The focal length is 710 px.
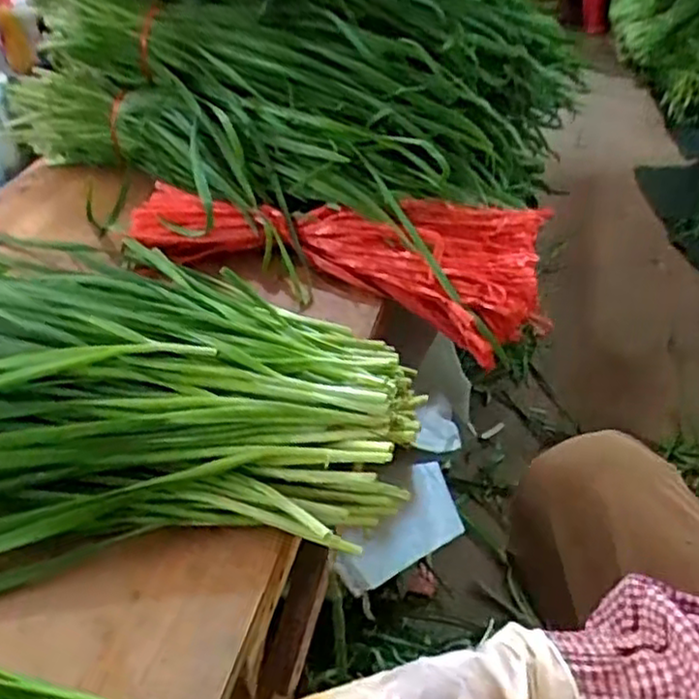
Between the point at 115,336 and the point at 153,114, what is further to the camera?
the point at 153,114

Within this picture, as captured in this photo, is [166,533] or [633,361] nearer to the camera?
[166,533]

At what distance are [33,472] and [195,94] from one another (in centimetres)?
37.7

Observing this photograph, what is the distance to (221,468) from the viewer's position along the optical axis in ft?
1.277

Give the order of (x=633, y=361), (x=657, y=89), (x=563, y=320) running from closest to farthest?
(x=633, y=361)
(x=563, y=320)
(x=657, y=89)

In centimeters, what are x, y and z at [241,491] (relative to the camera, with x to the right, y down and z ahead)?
(-6.0, 7.8, 39.3)

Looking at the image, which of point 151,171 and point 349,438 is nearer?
point 349,438

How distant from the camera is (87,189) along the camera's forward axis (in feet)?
2.240

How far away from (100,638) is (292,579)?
0.139m

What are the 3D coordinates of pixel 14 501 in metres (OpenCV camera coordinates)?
(-0.185, 0.084, 0.392)

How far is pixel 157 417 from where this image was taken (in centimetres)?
39.6

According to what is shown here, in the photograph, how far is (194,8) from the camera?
0.634 m

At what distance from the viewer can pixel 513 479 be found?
3.120 feet

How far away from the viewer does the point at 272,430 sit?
39.3cm

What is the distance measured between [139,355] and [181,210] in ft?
0.719

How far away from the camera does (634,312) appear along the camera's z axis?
1.214m

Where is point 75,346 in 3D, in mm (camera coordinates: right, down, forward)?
(-163, -2, 422)

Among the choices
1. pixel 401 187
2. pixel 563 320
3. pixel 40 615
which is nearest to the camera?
pixel 40 615

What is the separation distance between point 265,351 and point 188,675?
168 millimetres

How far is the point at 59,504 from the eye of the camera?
0.387 metres

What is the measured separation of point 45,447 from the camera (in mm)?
392

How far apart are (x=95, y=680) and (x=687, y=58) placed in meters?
1.450

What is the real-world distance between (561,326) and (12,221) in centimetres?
85.3
